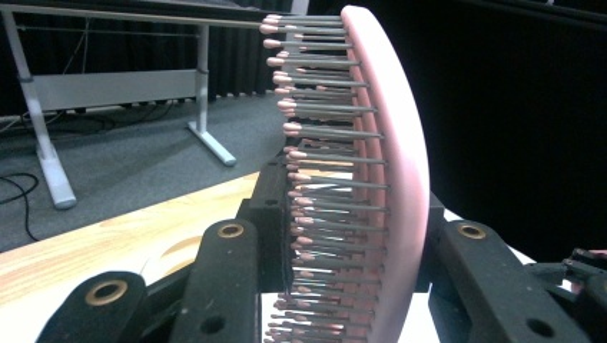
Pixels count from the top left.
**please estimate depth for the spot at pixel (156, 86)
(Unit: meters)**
1.58 metres

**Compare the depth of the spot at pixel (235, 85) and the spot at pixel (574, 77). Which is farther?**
The spot at pixel (235, 85)

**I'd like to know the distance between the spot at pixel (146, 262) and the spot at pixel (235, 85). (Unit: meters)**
2.20 metres

